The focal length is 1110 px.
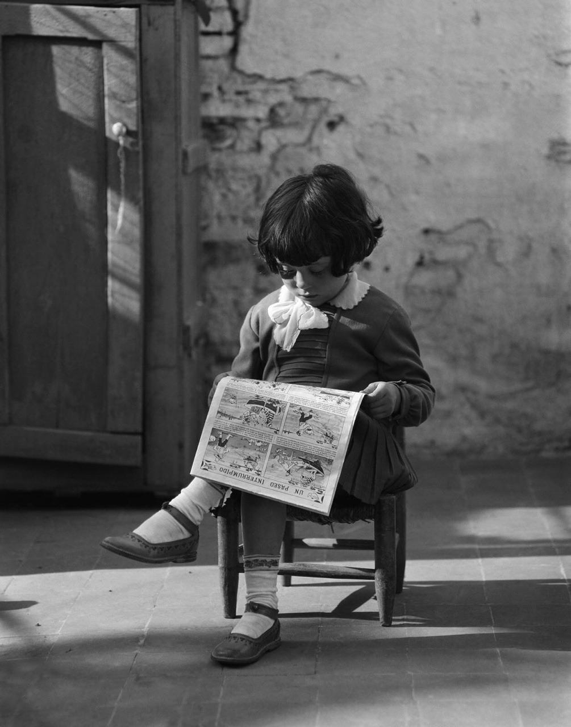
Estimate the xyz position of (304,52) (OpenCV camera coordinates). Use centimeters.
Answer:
(8, -140, 500)

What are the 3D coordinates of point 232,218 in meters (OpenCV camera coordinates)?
(-0.25, -0.67, 5.18)

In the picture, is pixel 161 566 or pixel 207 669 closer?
pixel 207 669

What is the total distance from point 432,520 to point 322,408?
5.04 feet

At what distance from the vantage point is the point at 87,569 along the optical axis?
152 inches

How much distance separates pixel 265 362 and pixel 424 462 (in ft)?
6.98

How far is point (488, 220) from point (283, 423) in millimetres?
2352

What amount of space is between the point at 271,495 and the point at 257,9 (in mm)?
2771

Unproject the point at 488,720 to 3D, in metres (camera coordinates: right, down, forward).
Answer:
(0.48, 0.85, 2.64)

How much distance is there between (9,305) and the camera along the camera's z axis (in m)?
4.48

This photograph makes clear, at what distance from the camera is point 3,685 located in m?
2.92

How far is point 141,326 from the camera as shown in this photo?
4.42 meters

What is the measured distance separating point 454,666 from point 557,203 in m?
2.74

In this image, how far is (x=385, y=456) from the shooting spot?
123 inches

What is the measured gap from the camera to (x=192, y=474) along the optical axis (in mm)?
3059

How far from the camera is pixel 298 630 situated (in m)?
3.27

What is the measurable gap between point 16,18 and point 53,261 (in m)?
0.94

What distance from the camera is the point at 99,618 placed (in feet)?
11.1

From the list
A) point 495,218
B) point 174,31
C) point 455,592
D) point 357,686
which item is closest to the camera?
point 357,686

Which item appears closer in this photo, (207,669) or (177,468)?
(207,669)

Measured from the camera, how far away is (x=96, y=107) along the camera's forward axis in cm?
430

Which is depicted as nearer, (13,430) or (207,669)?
(207,669)

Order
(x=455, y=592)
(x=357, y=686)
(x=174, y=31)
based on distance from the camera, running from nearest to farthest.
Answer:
1. (x=357, y=686)
2. (x=455, y=592)
3. (x=174, y=31)
